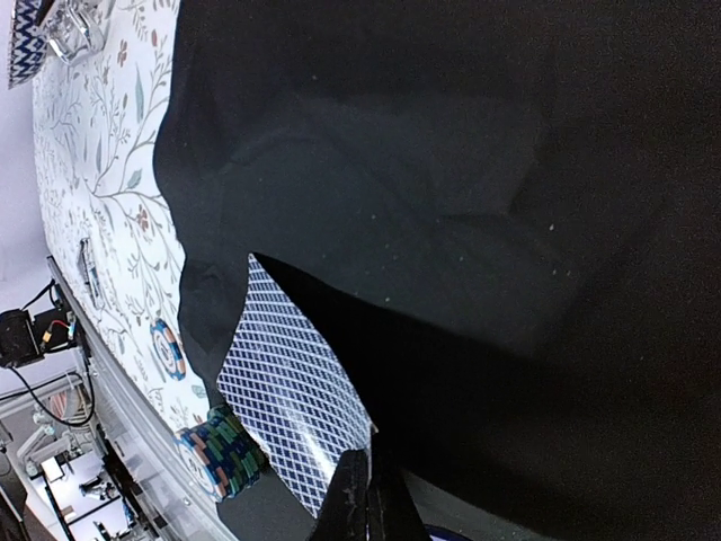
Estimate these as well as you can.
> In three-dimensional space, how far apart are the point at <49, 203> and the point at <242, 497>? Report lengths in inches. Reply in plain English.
roughly 20.7 inches
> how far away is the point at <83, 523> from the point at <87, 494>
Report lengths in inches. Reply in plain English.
Approximately 14.1 inches.
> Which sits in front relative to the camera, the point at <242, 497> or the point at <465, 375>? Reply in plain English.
The point at <465, 375>.
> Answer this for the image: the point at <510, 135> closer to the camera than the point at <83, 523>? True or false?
true
